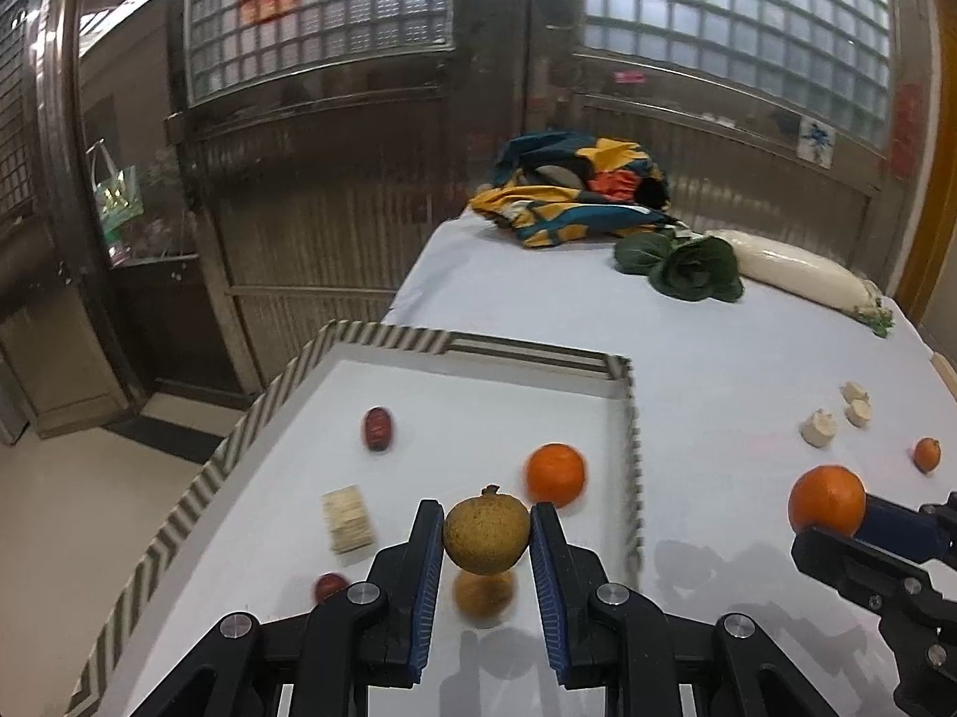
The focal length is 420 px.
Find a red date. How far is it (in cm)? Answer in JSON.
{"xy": [378, 429], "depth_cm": 25.3}
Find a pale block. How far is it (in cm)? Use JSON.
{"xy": [347, 518], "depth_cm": 18.9}
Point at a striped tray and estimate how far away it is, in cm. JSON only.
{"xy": [531, 354], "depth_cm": 29.1}
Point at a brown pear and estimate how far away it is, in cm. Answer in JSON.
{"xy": [487, 531], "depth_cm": 11.0}
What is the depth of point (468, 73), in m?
0.541
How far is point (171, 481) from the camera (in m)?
1.168
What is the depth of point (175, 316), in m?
1.196
